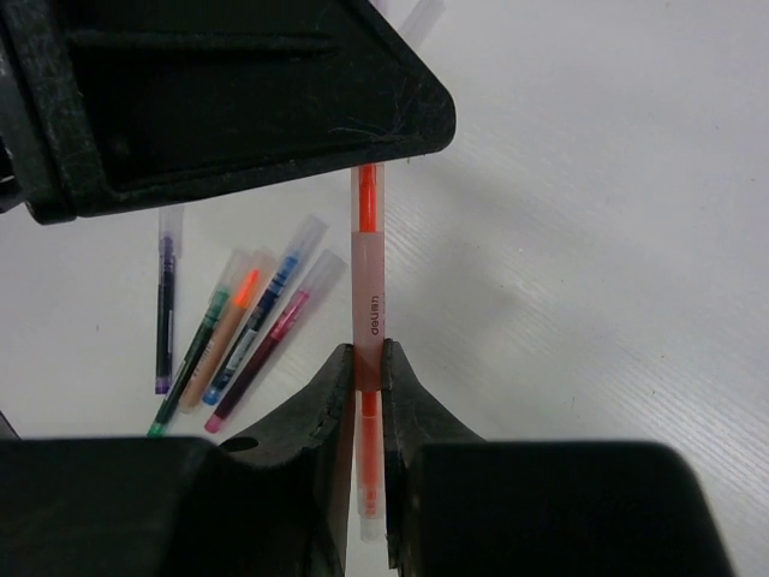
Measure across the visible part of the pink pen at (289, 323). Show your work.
Real span ≈ 13.8 cm
Edges: (213, 431), (337, 256)
Span in the image = √((337 − 213)² + (431 − 256)²) = 214 px
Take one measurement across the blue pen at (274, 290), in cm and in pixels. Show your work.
Real span ≈ 14.0 cm
Edges: (205, 401), (319, 219)
Span in the image = √((319 − 205)² + (401 − 219)²) = 215 px
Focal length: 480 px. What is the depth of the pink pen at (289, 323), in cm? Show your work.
Distance from the camera = focal length × real span / span in the image = 480 × 13.8 / 214 = 31.0 cm
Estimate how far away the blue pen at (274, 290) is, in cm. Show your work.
Distance from the camera = focal length × real span / span in the image = 480 × 14.0 / 215 = 31.3 cm
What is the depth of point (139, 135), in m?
0.081
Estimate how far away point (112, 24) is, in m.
0.075
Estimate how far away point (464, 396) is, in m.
0.264
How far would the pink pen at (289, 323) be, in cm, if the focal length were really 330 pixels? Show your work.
Distance from the camera = focal length × real span / span in the image = 330 × 13.8 / 214 = 21.3 cm
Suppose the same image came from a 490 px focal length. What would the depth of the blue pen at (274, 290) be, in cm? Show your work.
Distance from the camera = focal length × real span / span in the image = 490 × 14.0 / 215 = 31.9 cm
